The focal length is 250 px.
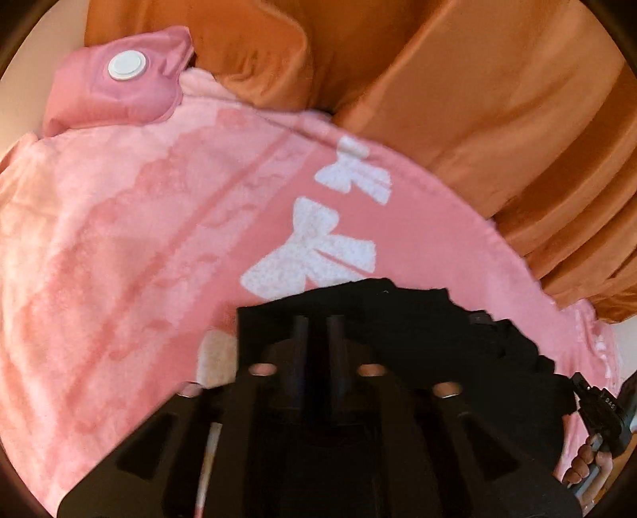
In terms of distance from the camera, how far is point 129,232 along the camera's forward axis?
140 mm

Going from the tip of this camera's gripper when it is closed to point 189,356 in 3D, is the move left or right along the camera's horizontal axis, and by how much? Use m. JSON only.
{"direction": "left", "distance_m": 0.076}

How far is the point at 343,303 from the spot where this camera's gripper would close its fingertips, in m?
0.04

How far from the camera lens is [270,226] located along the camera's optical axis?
0.647ft

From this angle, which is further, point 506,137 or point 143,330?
point 506,137

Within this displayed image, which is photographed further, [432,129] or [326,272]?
[432,129]

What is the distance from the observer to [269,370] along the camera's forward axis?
7.7 centimetres

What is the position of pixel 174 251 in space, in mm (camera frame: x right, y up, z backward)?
(-102, 7, -150)

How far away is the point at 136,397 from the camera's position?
9.4cm

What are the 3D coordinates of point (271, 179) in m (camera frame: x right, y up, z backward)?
(-0.048, 0.080, -0.227)

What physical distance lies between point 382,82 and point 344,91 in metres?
0.07

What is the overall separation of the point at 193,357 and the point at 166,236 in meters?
0.09

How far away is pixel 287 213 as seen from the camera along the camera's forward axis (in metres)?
0.21

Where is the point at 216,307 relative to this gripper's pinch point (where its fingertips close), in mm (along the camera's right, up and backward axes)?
(-66, 6, -13)

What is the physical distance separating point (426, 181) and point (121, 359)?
395mm

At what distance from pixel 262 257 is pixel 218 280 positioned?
38 mm

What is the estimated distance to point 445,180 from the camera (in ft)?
1.07

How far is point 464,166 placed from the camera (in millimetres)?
290

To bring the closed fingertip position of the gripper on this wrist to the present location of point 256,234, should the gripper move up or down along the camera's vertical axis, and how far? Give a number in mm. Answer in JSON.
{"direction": "up", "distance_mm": 57}

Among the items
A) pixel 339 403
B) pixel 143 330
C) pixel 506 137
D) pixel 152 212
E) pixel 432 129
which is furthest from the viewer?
pixel 432 129

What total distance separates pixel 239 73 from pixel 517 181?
0.41m

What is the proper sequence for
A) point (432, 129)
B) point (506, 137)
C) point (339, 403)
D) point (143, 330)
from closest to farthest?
point (339, 403)
point (143, 330)
point (506, 137)
point (432, 129)

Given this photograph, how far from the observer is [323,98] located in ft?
0.95

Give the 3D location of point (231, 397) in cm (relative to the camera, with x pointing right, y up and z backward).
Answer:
(-2.7, -4.1, -6.3)

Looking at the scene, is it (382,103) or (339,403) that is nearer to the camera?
(339,403)

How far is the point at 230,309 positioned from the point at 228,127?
0.690 ft

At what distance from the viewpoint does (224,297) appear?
0.15m
